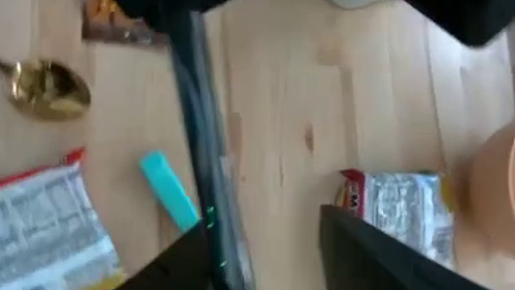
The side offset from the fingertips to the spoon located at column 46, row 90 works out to 13.9 cm left.
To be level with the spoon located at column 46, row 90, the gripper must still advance 17.2 cm.
